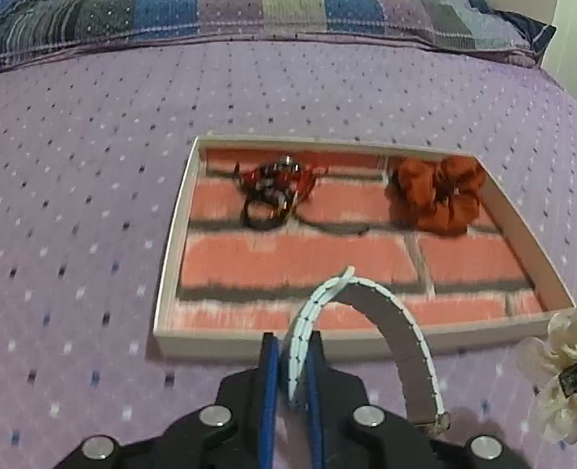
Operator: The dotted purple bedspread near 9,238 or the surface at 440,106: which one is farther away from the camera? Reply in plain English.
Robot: Ranking the dotted purple bedspread near 9,238 and the surface at 440,106 by depth, the farther comes out as the surface at 440,106.
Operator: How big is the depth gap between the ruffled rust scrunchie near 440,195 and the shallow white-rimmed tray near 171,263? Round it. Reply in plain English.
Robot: How much farther the ruffled rust scrunchie near 440,195 is than the shallow white-rimmed tray near 171,263 from the camera: 9 cm.
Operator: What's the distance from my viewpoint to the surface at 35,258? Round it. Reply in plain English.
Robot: From the viewpoint of this photo, the surface at 35,258 is 29 cm away.
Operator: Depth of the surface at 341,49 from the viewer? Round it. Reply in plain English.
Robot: The surface at 341,49 lies at roughly 85 cm from the camera.
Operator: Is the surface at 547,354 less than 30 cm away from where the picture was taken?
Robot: Yep
